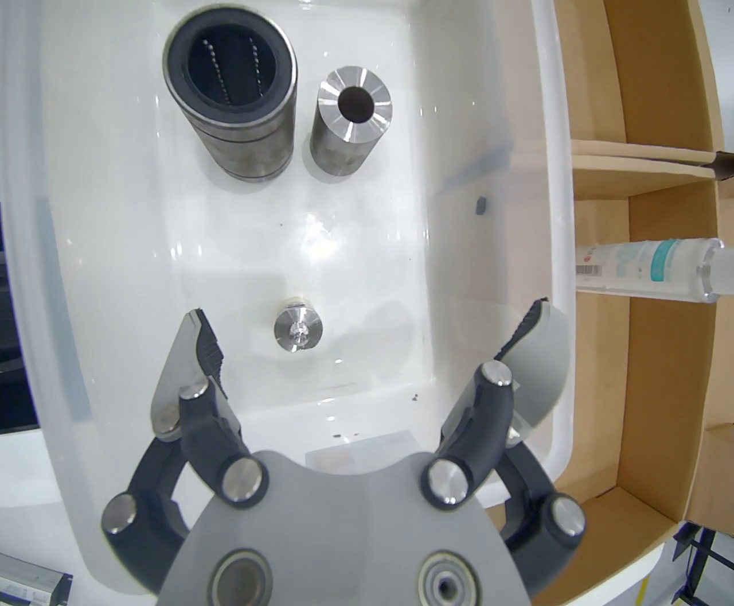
Prompt: As seen in the photo, which lies farther from the camera: the surface at (576, 482) or the silver bushing at (351, 117)?
Response: The surface at (576, 482).

Prompt: Estimate how far the black-bored linear bearing at (232, 86) lies from the silver bushing at (351, 117) in the physical scene. (Unit: inches)
Response: Approximately 2.5 in.

Prompt: Which is the more distant of the small white bottle at (648, 270) and the black-bored linear bearing at (232, 86)?
Response: Probably the small white bottle.

Prompt: Does the camera see the surface at (278, 80) at a greater distance than the surface at (391, 577)? Yes or no?
Response: yes

Prompt: Of the surface at (296, 372) and the surface at (328, 98), which one is farther from the camera?
Response: My answer is the surface at (296, 372).

Prompt: Find the real distance, not the image one, between the surface at (278, 80) and the small white bottle at (648, 270). (Unit: inches)
Response: Around 9.5 in.

